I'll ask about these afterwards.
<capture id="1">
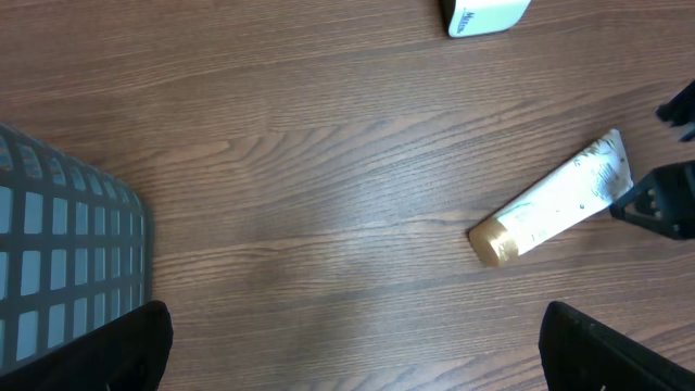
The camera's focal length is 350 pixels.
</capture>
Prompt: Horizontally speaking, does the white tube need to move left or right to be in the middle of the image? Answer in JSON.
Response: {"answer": "left"}

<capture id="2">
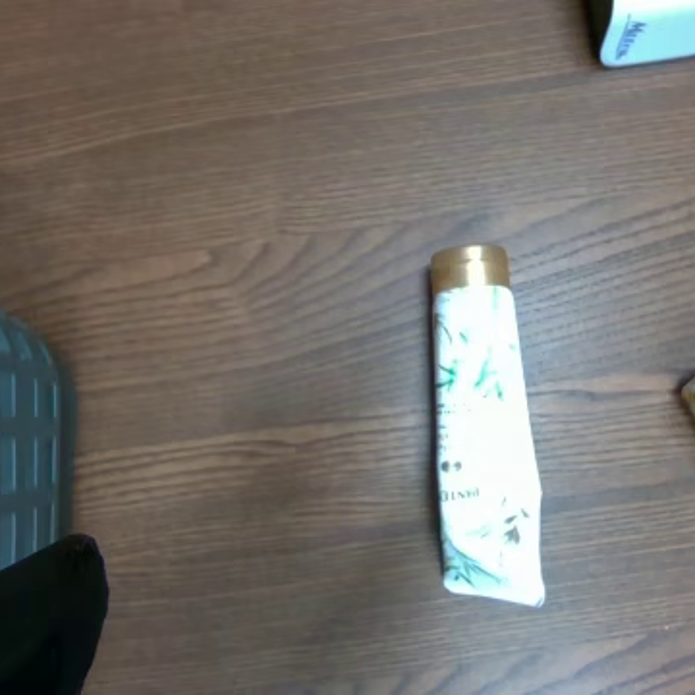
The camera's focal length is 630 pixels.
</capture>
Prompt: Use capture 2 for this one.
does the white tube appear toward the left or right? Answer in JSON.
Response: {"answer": "right"}

